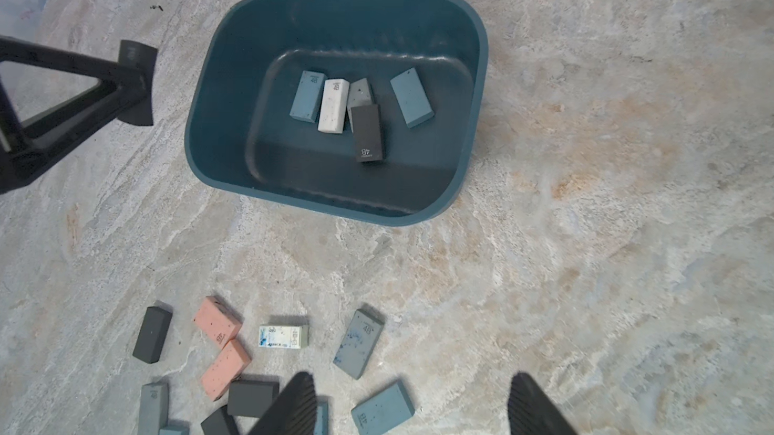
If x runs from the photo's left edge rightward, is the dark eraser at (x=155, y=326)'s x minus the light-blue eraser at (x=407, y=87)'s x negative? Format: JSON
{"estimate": "yes"}

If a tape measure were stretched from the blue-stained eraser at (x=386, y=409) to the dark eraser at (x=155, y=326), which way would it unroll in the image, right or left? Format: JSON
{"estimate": "left"}

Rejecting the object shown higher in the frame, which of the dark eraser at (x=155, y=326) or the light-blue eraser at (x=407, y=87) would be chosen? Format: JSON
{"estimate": "the dark eraser"}

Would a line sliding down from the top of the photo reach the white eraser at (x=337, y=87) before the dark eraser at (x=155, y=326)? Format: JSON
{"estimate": "yes"}

